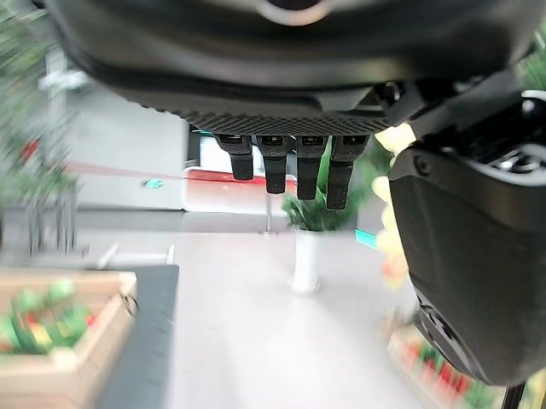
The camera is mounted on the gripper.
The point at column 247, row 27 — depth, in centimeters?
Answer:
About 4.3 centimeters from the camera.
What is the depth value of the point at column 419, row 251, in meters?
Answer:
About 0.073 meters from the camera.
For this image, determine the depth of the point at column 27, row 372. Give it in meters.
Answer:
I'd say 0.365 meters.
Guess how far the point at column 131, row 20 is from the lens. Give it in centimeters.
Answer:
Depth: 4.3 centimeters.
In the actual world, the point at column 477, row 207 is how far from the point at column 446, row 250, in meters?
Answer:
Just about 0.014 meters.
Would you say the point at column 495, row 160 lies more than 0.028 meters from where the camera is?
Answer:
Yes.
